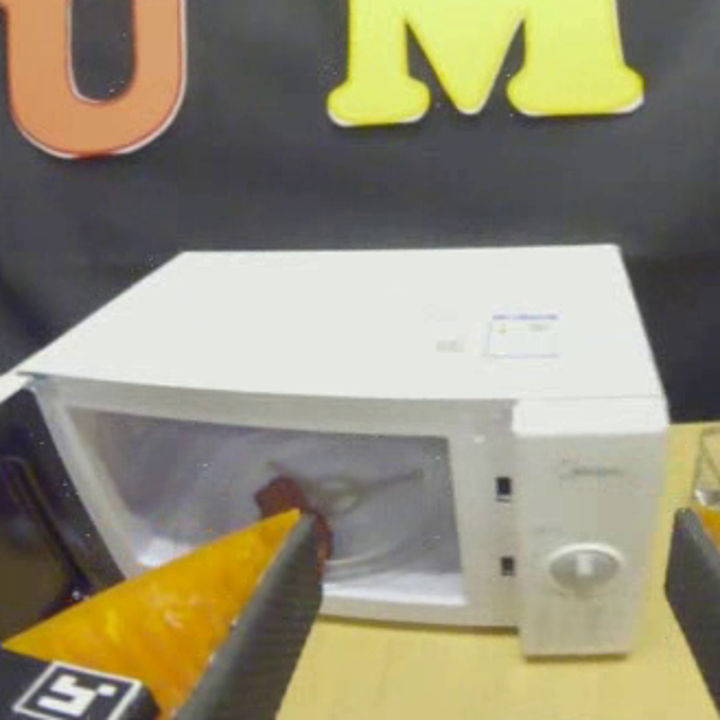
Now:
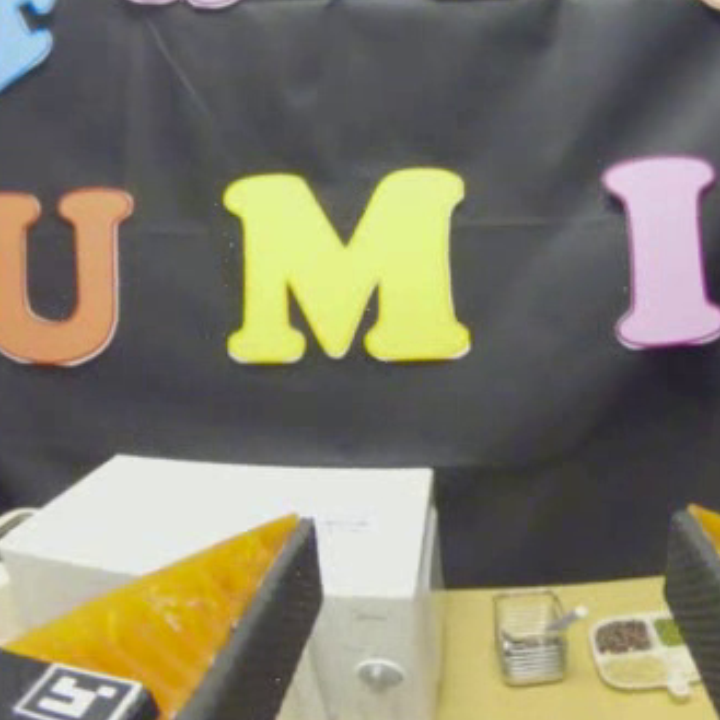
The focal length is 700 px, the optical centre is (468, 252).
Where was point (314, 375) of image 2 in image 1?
[440, 138]
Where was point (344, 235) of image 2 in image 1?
out of view
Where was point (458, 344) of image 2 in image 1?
[628, 94]
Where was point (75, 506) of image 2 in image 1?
[117, 313]
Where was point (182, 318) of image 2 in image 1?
[269, 76]
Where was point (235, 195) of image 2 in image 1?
out of view
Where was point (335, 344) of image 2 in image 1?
[469, 96]
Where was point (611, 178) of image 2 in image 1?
out of view
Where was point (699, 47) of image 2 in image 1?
out of view
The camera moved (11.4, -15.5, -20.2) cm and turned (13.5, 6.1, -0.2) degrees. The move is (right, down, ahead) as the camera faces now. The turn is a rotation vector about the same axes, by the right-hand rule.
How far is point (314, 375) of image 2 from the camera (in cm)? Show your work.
Match in image 1: (440, 138)
Lens distortion: too large to triangulate
Estimated depth ≈ 99.8 cm
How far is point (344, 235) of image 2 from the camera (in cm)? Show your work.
Match in image 1: out of view, so can't triangulate
Estimated depth ≈ 99.7 cm
